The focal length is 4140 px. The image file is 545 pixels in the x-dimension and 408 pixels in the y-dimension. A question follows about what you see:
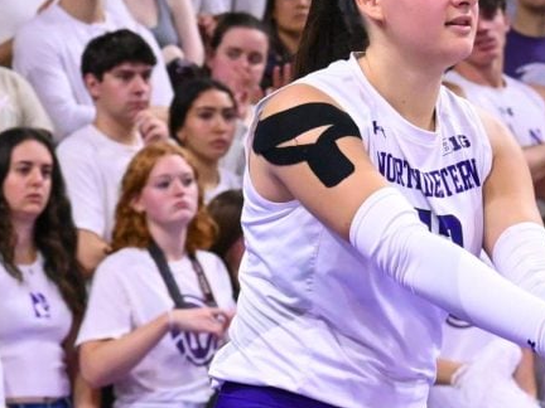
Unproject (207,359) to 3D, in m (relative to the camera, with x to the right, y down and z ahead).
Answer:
(-0.22, 0.53, 14.20)

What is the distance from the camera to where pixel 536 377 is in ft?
48.0

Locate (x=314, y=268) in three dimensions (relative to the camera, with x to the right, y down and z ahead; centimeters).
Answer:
(8, 12, 754)

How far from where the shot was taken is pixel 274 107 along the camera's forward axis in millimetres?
7563

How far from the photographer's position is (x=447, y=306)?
7045 millimetres

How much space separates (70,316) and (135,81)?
4.42ft

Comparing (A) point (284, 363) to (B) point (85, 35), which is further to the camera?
(B) point (85, 35)

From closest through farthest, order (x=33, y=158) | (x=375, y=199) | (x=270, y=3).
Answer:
(x=375, y=199) → (x=33, y=158) → (x=270, y=3)

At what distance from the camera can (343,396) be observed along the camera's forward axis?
24.7ft

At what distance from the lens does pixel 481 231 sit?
26.1 feet

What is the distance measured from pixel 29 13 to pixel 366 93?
928 centimetres

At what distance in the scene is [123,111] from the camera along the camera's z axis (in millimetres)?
15338

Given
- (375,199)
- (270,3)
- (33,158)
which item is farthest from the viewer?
(270,3)

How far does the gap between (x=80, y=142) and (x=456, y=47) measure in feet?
25.2

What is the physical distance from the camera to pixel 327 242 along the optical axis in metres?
7.51

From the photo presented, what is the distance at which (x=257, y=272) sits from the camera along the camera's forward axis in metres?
7.72

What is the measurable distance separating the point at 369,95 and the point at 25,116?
8.01m

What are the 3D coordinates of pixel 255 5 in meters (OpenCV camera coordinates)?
(-0.08, -0.93, 19.42)

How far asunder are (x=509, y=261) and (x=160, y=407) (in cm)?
633

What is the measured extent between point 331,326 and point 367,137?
0.35m

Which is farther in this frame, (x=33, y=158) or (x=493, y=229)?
(x=33, y=158)

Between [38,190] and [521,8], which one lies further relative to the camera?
[521,8]

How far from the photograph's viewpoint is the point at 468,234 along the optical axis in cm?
786
